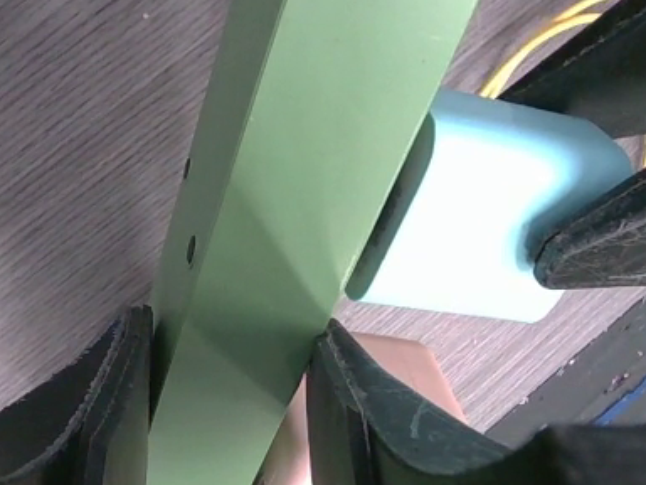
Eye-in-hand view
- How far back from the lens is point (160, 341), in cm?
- 13.1 cm
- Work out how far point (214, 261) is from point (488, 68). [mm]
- 160 mm
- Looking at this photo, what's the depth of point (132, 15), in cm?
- 16.9 cm
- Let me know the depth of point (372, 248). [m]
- 0.125 m
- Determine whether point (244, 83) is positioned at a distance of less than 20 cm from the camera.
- Yes
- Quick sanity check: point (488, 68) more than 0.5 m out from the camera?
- No
